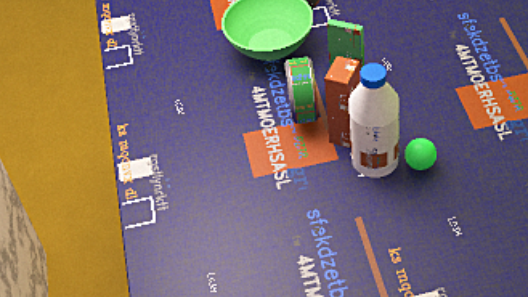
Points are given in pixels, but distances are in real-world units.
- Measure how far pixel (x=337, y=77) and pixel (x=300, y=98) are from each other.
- 7.6 cm.
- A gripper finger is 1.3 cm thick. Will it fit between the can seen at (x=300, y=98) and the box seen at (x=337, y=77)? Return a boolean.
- True
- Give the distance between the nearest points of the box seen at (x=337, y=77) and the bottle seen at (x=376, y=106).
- 0.7 cm.
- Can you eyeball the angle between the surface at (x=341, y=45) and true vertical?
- 0°.
